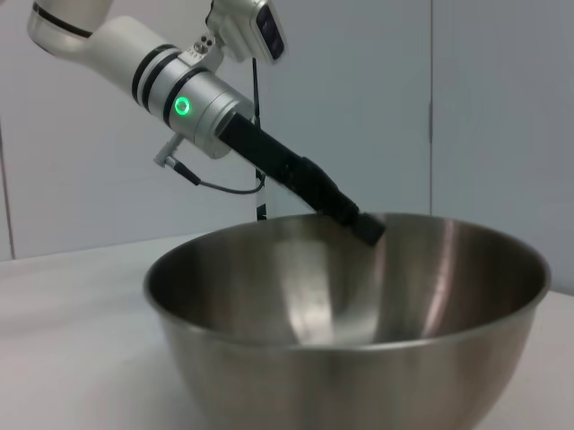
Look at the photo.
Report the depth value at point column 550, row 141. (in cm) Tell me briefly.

Approximately 57.4 cm.

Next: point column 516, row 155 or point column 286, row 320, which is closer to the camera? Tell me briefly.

point column 286, row 320

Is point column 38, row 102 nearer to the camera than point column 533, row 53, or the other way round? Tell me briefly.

point column 533, row 53

